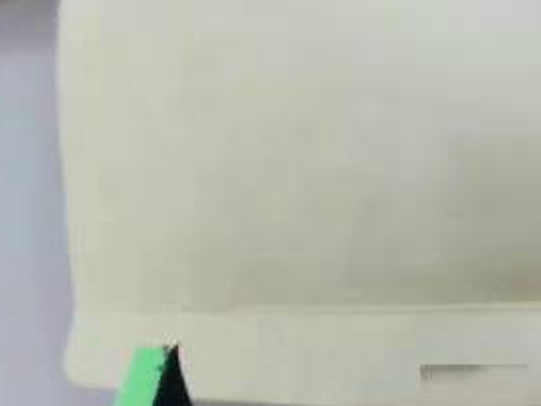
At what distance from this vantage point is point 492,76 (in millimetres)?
168

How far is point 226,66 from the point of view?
198 millimetres

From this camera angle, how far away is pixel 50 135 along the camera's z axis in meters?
0.318

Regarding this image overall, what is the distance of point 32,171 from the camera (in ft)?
1.021

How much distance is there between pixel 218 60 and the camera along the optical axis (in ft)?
0.654

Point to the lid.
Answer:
[512, 60]

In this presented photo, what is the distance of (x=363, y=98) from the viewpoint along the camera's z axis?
0.589 ft

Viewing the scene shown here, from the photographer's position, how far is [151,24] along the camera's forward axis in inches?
8.34

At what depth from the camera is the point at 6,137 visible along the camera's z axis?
325 mm
